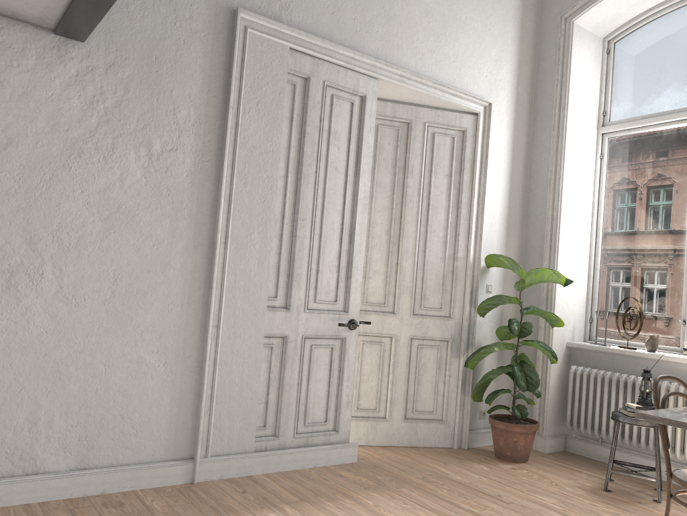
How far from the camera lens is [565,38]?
5.25 m

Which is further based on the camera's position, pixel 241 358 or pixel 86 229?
pixel 241 358

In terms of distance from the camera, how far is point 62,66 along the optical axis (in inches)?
125

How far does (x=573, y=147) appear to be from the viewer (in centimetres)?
523

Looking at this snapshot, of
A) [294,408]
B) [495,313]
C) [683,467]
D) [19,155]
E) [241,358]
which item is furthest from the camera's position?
[495,313]

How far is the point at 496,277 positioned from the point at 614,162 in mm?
1502

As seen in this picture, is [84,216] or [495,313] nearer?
[84,216]

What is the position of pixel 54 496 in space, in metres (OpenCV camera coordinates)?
(-1.53, 1.23, 3.14)

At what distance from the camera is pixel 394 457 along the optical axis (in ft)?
14.8

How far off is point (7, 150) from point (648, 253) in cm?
473

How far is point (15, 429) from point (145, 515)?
2.63 ft

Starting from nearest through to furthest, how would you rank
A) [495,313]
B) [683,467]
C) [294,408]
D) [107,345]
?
1. [107,345]
2. [294,408]
3. [683,467]
4. [495,313]

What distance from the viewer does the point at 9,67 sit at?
9.93ft

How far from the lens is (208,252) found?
366 cm

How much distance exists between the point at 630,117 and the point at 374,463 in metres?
3.68

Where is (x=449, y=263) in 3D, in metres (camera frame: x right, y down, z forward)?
(0.89, 0.00, 4.99)

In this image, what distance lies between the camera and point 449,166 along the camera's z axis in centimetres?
502

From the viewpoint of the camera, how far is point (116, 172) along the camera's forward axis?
3334mm

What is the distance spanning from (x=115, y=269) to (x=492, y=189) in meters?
3.23

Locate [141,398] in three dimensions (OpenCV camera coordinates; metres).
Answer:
(-1.17, 0.78, 3.43)

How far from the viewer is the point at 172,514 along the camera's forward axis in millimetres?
3088

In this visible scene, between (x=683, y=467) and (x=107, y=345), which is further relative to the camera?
(x=683, y=467)

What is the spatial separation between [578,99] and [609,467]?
309cm
